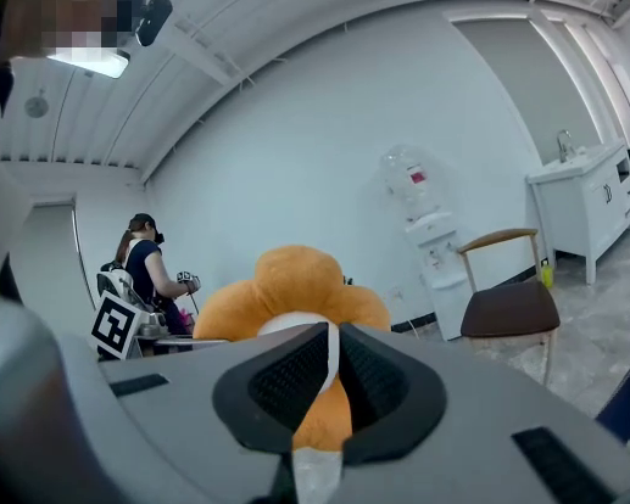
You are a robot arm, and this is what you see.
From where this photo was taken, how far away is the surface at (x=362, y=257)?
Approximately 1.31 m.

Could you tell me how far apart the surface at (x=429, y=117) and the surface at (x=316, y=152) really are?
Around 0.88 m, point to point.

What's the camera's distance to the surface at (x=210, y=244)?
About 1.78 m.

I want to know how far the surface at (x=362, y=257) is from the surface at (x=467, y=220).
Roughly 0.80 m in a straight line.

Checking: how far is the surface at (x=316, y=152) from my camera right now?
Around 1.26 m.

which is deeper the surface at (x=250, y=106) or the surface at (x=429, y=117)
The surface at (x=250, y=106), it's more distant.

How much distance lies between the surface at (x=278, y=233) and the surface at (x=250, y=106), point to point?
Roughly 1.21 m.

